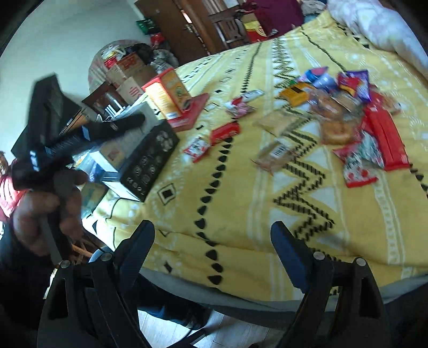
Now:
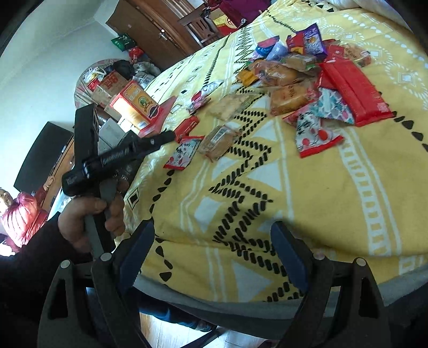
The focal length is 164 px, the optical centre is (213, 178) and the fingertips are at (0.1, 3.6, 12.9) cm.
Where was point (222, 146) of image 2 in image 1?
[281, 162]
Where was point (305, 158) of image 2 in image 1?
[351, 188]
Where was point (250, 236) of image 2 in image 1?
[310, 245]
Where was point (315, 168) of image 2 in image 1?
[359, 199]
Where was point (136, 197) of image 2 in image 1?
[170, 193]
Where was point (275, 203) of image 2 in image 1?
[335, 222]
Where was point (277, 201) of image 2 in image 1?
[336, 221]
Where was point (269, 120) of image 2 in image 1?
[319, 148]
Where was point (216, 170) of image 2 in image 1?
[276, 184]
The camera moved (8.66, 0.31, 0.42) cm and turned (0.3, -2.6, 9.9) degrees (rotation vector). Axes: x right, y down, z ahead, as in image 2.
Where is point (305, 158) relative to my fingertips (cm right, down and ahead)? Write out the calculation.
Match in image 1: (351, 188)
Lens distortion: too large to triangulate
Estimated depth ≈ 13.1 cm
Right of the camera ≈ 8.4 cm
Down from the camera ≈ -1.8 cm
From the fingertips = (right, down, depth) − fingertips = (8.4, -1.8, 13.1) − (0.1, 3.6, 12.9) = (8.3, -5.4, 0.2) cm
Between the fingers? no
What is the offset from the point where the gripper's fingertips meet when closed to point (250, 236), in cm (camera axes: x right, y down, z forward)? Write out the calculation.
Match in image 1: (310, 245)
Lens distortion: too large to triangulate
Estimated depth ≈ 13.0 cm
Right of the camera ≈ 3.1 cm
Down from the camera ≈ 4.9 cm
From the fingertips = (right, down, depth) − fingertips = (3.1, 4.9, 13.0) − (0.1, 3.6, 12.9) = (3.0, 1.3, 0.1) cm
Between the fingers? maybe
